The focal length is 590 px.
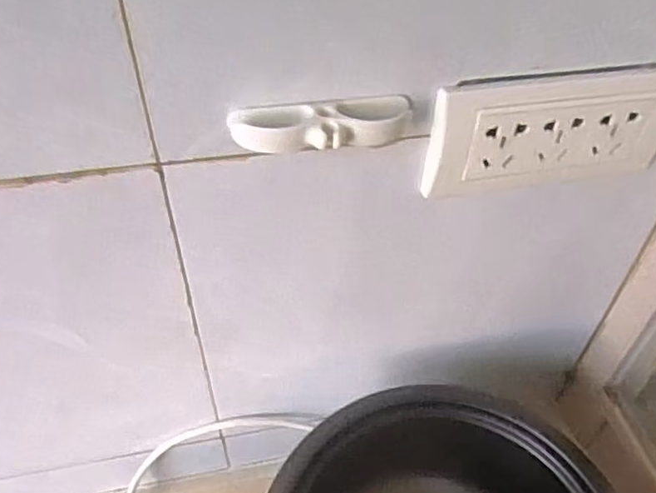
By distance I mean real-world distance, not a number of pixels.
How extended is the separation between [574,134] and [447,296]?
16.2 centimetres

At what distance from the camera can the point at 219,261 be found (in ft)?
1.197

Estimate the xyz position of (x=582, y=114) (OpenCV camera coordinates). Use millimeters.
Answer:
(143, -74, 332)

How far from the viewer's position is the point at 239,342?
0.428m

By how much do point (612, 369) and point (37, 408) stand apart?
18.71 inches

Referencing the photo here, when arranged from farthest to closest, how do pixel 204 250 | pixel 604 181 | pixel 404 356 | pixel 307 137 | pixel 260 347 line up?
pixel 404 356, pixel 260 347, pixel 604 181, pixel 204 250, pixel 307 137

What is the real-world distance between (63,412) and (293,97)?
1.052 feet

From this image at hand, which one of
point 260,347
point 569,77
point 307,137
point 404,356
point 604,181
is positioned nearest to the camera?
point 307,137

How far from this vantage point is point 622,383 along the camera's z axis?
0.517 meters

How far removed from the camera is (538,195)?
393 millimetres

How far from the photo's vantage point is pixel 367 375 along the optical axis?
0.496 metres

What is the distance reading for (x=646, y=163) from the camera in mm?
380

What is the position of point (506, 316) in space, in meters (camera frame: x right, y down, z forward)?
(0.152, 0.059, 0.501)

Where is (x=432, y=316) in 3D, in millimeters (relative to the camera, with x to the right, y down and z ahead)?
(83, 55, 467)

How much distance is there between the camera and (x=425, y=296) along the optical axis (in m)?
0.445

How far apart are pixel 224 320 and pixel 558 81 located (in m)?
0.255

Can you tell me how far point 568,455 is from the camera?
0.410 m

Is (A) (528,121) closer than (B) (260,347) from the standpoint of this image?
Yes

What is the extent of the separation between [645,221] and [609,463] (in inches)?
9.19

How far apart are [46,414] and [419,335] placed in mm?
297

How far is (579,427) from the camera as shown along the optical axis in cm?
57.9

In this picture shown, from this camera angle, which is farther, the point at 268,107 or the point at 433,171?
the point at 433,171

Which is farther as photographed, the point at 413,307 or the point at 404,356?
the point at 404,356
